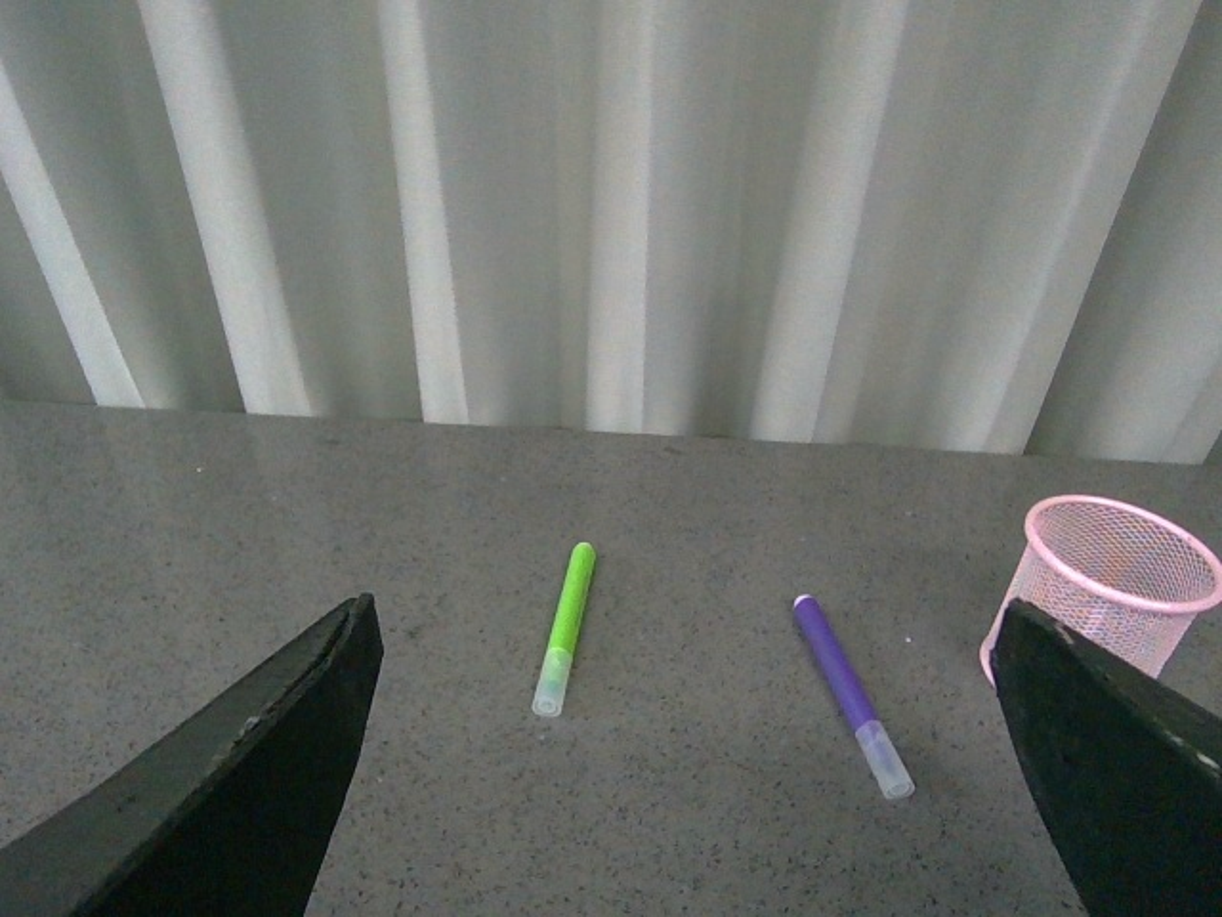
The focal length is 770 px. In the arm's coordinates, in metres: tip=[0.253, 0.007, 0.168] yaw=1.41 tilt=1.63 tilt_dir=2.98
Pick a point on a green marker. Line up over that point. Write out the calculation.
Green marker: pixel (566, 625)
Where the gripper would land: below the image
Error right in the image ≈ -0.028 m
Error up in the image ≈ 0.274 m
Image right, in the arm's axes = (cos(yaw), sin(yaw)) = (cos(1.41), sin(1.41)) = (0.160, 0.987)
Image up, in the arm's axes = (-sin(yaw), cos(yaw)) = (-0.987, 0.160)
Move = error right × image right + error up × image up = -0.028 × (0.160, 0.987) + 0.274 × (-0.987, 0.160) = (-0.275, 0.016) m
New position = tip + move = (0.253, 0.007) + (-0.275, 0.016) = (-0.022, 0.023) m
Length of the move = √((-0.275)² + 0.016²) = 0.275 m
Already lined up (within 0.02 m)? 0.275 ≥ 0.02, so no
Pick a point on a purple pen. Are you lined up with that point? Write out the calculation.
Purple pen: pixel (850, 692)
Where the gripper would land: below the image
Error right in the image ≈ 0.127 m
Error up in the image ≈ 0.231 m
Image right, in the arm's axes = (cos(yaw), sin(yaw)) = (cos(1.41), sin(1.41)) = (0.160, 0.987)
Image up, in the arm's axes = (-sin(yaw), cos(yaw)) = (-0.987, 0.160)
Move = error right × image right + error up × image up = 0.127 × (0.160, 0.987) + 0.231 × (-0.987, 0.160) = (-0.208, 0.162) m
New position = tip + move = (0.253, 0.007) + (-0.208, 0.162) = (0.045, 0.169) m
Length of the move = √((-0.208)² + 0.162²) = 0.264 m
Lined up (within 0.02 m)? 0.264 ≥ 0.02, so no
